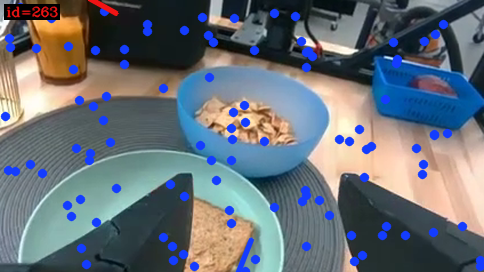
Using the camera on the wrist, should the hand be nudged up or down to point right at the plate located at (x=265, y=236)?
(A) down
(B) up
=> (A) down
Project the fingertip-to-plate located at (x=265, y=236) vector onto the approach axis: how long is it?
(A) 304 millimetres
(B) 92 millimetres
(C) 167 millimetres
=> (C) 167 millimetres
